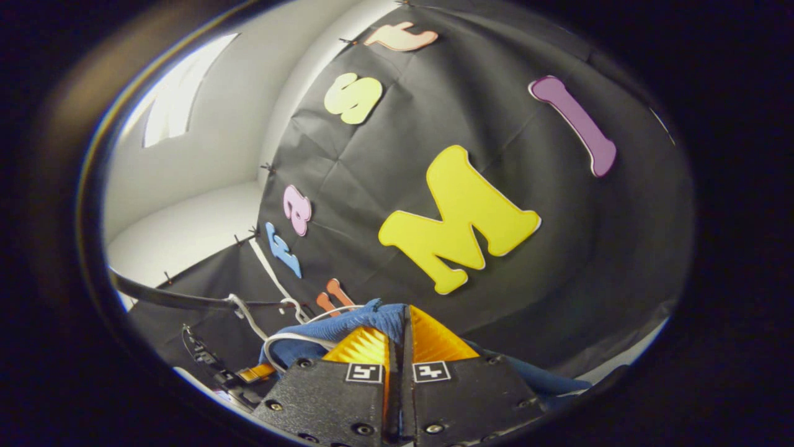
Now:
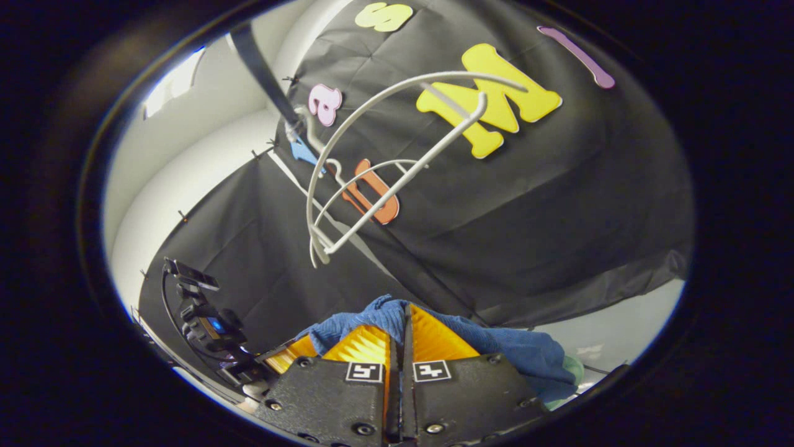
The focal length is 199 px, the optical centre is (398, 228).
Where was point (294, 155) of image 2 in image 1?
[273, 252]
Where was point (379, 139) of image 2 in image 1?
[346, 263]
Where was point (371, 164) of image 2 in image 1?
[340, 285]
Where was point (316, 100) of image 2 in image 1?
[290, 204]
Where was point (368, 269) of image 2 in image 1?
hidden
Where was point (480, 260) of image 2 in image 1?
hidden
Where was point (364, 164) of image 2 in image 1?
[334, 283]
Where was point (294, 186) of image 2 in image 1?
[272, 281]
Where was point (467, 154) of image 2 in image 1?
[430, 290]
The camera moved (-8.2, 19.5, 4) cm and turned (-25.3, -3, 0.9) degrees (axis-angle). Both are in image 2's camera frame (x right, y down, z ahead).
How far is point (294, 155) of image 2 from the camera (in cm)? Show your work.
In image 1: (273, 252)
Lens distortion: too large to triangulate
Estimated depth ≈ 94.5 cm
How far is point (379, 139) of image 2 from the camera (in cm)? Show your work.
In image 1: (346, 263)
Lens distortion: too large to triangulate
Estimated depth ≈ 64.3 cm
